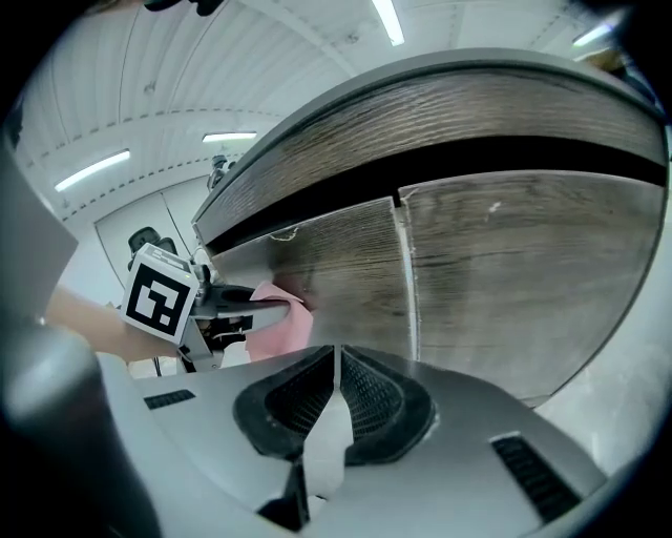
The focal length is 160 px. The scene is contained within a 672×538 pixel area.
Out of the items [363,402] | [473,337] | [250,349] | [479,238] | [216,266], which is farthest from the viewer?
[216,266]

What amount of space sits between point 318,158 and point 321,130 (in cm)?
2.3

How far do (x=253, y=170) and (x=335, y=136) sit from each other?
0.329 ft

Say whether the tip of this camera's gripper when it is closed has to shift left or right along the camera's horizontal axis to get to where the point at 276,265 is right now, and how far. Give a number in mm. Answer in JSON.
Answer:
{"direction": "left", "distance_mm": 78}

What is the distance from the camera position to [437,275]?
13.6 cm

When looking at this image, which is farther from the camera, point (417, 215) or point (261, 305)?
point (261, 305)

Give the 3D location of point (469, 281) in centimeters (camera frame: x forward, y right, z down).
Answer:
(12.4, 12.5, 1.1)

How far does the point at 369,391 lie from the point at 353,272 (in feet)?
0.388

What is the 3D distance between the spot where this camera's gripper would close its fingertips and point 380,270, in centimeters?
8.9

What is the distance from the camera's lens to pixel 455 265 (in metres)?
0.123

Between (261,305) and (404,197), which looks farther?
(261,305)

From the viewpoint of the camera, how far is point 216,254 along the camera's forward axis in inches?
11.18

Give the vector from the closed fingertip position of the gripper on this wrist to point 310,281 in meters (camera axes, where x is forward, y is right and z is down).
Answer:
(0.100, -0.028, -0.037)

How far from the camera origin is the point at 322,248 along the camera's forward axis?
0.171m

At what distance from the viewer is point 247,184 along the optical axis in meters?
0.159

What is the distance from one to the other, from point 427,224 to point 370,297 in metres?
0.103

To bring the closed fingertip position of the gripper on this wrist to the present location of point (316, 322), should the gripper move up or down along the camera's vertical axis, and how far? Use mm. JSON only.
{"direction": "down", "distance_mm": 35}

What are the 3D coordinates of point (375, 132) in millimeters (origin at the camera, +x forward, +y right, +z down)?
(92, 27, -97)

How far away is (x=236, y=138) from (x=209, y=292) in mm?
3815

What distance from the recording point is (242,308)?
0.166 meters

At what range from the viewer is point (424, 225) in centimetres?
11.9

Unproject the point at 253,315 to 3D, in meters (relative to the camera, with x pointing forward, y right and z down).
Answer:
(0.172, -0.099, 0.055)

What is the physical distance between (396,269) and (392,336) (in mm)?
111

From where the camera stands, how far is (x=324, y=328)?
0.255 m

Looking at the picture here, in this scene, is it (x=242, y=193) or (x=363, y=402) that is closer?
(x=363, y=402)

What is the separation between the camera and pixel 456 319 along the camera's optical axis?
0.496 feet

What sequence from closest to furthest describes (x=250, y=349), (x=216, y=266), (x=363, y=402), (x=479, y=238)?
(x=363, y=402) → (x=479, y=238) → (x=250, y=349) → (x=216, y=266)
